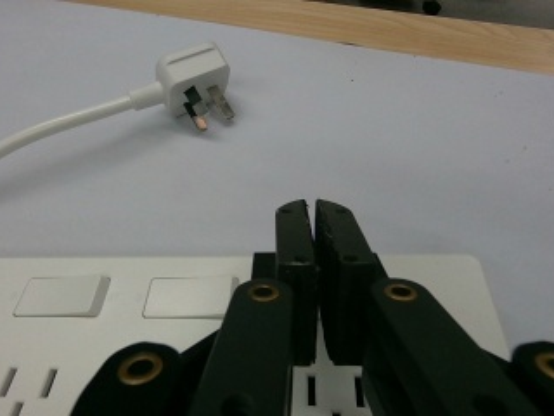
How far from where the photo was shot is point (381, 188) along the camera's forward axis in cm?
17.4

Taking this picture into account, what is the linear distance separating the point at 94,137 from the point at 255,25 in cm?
18.2

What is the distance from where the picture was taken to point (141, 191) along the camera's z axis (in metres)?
0.185

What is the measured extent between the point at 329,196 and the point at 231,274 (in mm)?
69

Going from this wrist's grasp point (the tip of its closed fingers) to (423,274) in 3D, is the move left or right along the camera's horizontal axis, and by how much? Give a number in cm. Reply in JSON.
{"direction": "right", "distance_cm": 3.7}

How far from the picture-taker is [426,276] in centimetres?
11.9

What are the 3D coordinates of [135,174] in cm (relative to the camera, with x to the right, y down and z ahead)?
(-7.2, -1.7, 19.3)

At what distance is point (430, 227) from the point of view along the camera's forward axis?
15.9cm

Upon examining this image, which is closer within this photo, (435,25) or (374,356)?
(374,356)

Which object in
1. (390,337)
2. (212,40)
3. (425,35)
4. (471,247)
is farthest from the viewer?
(425,35)

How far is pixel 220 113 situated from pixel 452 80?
137 mm

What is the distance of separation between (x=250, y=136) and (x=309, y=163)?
38 mm

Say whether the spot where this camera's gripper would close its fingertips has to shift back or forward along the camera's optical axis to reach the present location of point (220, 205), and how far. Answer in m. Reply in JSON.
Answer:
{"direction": "forward", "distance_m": 0.063}

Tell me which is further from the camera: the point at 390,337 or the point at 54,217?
the point at 54,217

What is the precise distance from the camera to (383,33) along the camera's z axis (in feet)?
0.981

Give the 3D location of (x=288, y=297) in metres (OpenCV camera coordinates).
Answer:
(0.002, 0.016, 0.069)

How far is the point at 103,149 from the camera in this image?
0.206m

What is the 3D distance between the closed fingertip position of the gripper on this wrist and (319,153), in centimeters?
8.7

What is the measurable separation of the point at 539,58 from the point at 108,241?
0.992ft

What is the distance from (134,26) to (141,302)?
25.3 centimetres

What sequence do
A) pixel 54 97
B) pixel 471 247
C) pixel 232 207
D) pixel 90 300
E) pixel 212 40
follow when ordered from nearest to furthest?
pixel 90 300
pixel 471 247
pixel 232 207
pixel 54 97
pixel 212 40

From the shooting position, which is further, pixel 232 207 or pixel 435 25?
pixel 435 25

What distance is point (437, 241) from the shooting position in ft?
0.507

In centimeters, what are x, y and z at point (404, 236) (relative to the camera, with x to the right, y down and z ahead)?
(5.3, 1.2, 15.7)

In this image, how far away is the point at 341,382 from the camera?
0.098 m

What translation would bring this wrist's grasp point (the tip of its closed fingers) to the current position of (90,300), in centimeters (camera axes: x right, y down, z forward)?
(-6.9, 2.3, 0.8)

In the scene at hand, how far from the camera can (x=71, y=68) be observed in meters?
0.263
